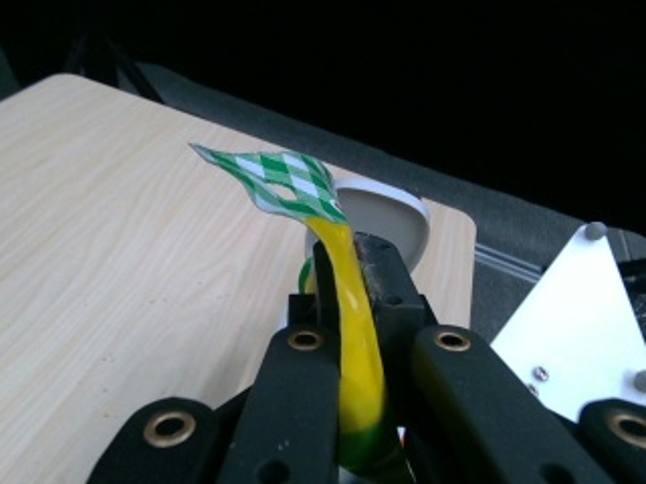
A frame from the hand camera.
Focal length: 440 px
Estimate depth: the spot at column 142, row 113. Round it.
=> 57 cm.
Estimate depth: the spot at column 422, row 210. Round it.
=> 26 cm.
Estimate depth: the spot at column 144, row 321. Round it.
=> 37 cm.
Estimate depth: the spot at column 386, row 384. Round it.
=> 8 cm.
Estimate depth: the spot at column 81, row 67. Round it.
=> 148 cm.
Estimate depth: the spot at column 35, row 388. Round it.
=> 31 cm.
